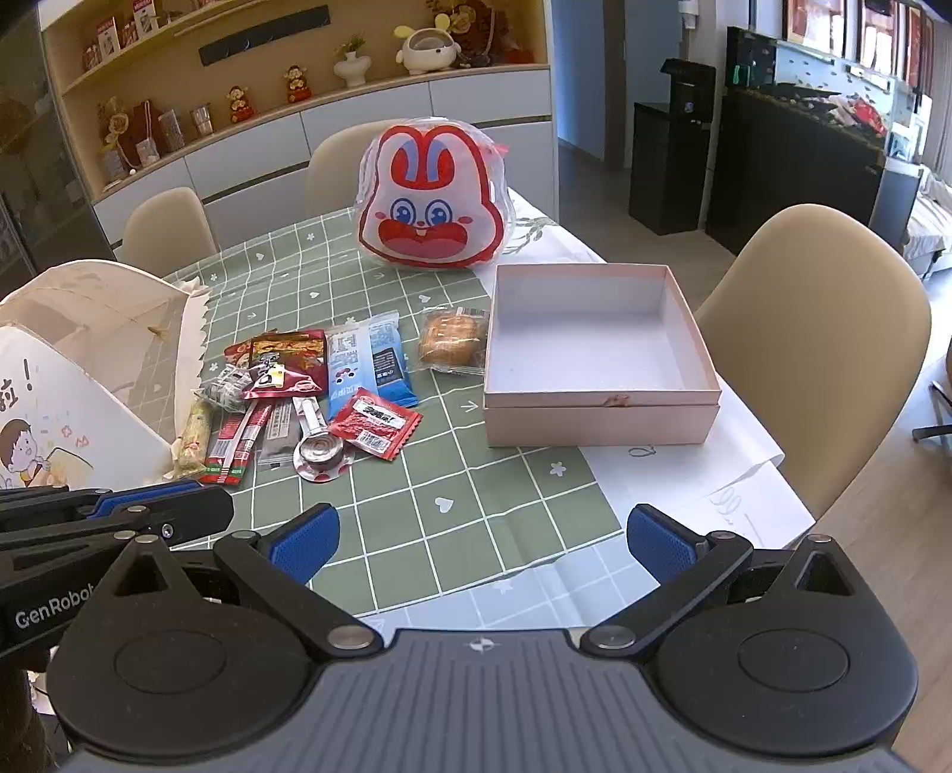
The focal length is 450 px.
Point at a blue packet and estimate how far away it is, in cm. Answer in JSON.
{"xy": [369, 363], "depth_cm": 46.7}
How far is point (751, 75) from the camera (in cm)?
141.7
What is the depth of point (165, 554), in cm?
6.8
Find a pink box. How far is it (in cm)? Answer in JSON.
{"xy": [601, 426], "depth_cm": 36.7}
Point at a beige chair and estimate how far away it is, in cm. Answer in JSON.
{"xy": [827, 333], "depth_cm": 51.4}
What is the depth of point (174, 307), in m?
0.627
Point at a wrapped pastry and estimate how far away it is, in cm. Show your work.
Position in the image: (450, 345)
Edges: (421, 337), (486, 343)
Size in pixels = sqrt((486 - 421)^2 + (343 - 337)^2) = 65 px
Actual size ≈ 6.8 cm
Distance = focal length * actual size / size in pixels = 450 * 6.8 / 65 = 47.1 cm
